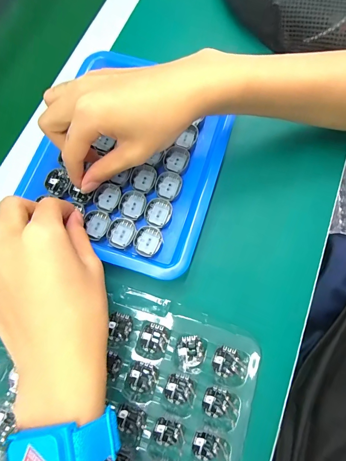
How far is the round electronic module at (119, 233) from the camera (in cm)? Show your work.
Edges: (128, 219), (114, 247)
True size: about 3.0 cm
Size in the image = sqrt((128 - 114)^2 + (247 - 219)^2) = 31 px
Focal length: about 280 px
Depth = focal length * true size / size in the image = 280 * 3.0 / 31 = 27.1 cm
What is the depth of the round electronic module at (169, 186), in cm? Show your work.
Edges: (169, 171), (169, 201)
True size: about 2.9 cm
Size in the image = 201 - 171 = 30 px
Depth = focal length * true size / size in the image = 280 * 2.9 / 30 = 27.1 cm
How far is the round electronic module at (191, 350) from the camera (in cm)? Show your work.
Edges: (190, 335), (190, 370)
True size: about 3.0 cm
Size in the image = 370 - 335 = 35 px
Depth = focal length * true size / size in the image = 280 * 3.0 / 35 = 24.0 cm
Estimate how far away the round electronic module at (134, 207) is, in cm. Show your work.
Edges: (137, 191), (127, 218)
True size: about 2.8 cm
Size in the image = sqrt((137 - 127)^2 + (218 - 191)^2) = 29 px
Depth = focal length * true size / size in the image = 280 * 2.8 / 29 = 27.0 cm
